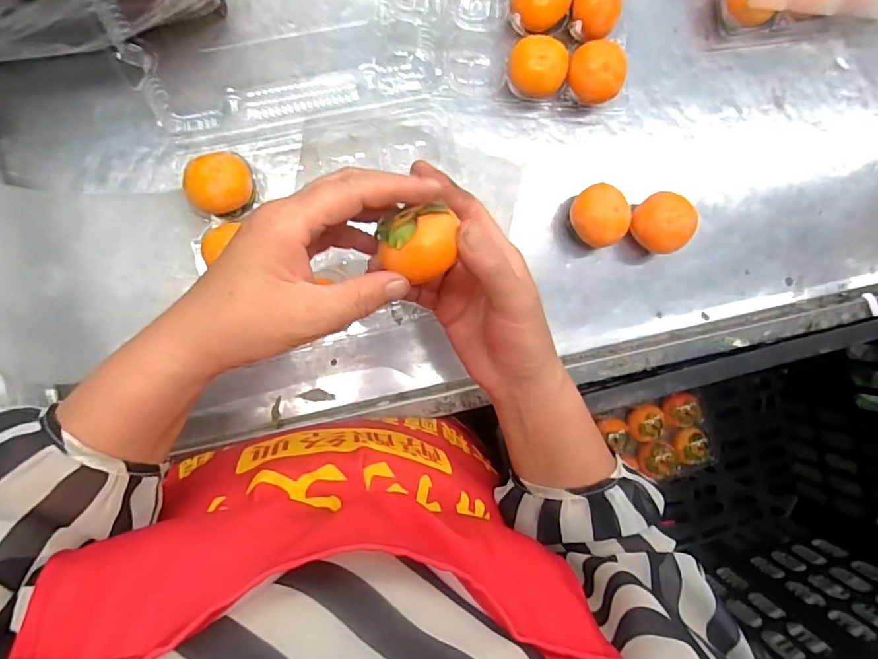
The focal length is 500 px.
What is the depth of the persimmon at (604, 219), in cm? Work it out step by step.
Edge pixels: (600, 182), (600, 248)
Physical span ≈ 5.9 cm
Span in pixels = 248 - 182 = 66 px
Depth = focal length * physical span / span in pixels = 500 * 5.9 / 66 = 44.7 cm
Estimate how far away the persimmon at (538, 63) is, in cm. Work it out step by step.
Edge pixels: (539, 34), (538, 100)
Physical span ≈ 5.6 cm
Span in pixels = sqrt((539 - 538)^2 + (100 - 34)^2) = 66 px
Depth = focal length * physical span / span in pixels = 500 * 5.6 / 66 = 42.4 cm
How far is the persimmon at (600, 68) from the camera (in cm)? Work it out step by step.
Edge pixels: (596, 39), (596, 105)
Physical span ≈ 5.8 cm
Span in pixels = 105 - 39 = 66 px
Depth = focal length * physical span / span in pixels = 500 * 5.8 / 66 = 43.9 cm
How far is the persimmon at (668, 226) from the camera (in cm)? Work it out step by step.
Edge pixels: (630, 224), (698, 224)
Physical span ≈ 6.2 cm
Span in pixels = 698 - 630 = 68 px
Depth = focal length * physical span / span in pixels = 500 * 6.2 / 68 = 45.6 cm
